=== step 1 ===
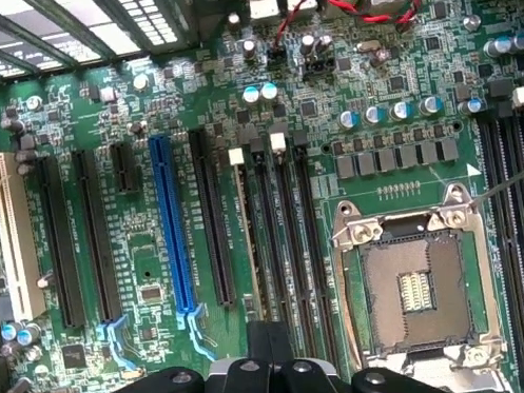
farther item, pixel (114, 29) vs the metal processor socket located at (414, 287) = metal processor socket located at (414, 287)
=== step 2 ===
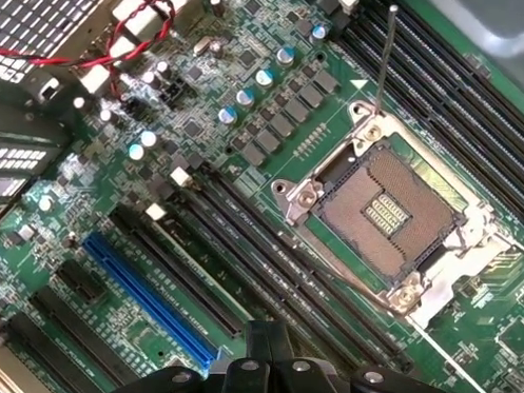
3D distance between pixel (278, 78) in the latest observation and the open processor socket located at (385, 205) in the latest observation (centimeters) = 8
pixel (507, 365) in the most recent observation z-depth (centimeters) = 22
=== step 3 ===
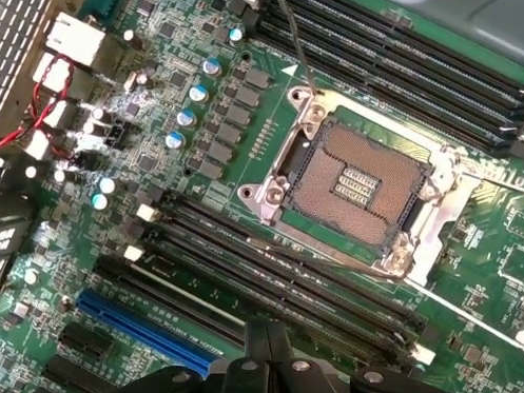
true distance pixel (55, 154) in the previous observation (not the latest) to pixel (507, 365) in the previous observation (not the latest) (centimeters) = 26
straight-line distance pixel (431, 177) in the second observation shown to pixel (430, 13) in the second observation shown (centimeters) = 8
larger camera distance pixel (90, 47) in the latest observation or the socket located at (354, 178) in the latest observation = socket located at (354, 178) in the latest observation
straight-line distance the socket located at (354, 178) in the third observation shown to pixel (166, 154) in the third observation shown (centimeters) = 10
